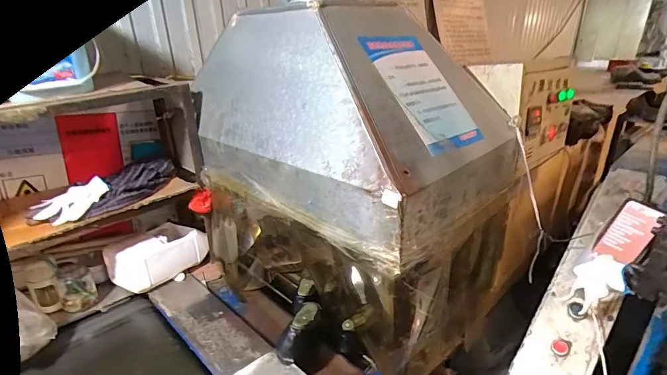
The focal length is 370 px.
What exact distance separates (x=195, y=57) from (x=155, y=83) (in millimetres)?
221

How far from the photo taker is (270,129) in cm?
84.8

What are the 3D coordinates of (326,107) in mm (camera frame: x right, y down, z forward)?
(-14, -158, 732)

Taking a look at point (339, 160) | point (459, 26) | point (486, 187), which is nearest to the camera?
point (339, 160)

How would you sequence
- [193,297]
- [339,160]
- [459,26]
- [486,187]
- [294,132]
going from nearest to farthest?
[339,160], [294,132], [486,187], [193,297], [459,26]

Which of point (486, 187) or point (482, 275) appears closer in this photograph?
point (486, 187)

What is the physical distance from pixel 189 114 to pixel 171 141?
132 mm

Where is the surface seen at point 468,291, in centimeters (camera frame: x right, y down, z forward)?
(37.2, 28.6, 102.1)

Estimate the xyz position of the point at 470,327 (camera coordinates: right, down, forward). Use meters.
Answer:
(0.380, 0.390, 1.027)

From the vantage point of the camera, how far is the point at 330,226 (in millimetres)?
767

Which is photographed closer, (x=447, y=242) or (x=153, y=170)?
(x=447, y=242)

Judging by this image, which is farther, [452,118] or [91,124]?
[91,124]

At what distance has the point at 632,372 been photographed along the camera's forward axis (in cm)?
69.6

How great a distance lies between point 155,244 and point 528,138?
1105 mm

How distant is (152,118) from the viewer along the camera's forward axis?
1.149 metres

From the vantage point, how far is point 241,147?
35.78 inches

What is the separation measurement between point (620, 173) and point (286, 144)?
827 millimetres

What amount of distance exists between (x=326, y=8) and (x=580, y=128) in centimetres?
104.7

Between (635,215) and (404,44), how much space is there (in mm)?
601

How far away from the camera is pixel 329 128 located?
2.399 feet

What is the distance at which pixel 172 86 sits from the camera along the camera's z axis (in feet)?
3.296

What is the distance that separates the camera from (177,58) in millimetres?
1169

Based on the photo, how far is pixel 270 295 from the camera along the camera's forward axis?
3.916 feet
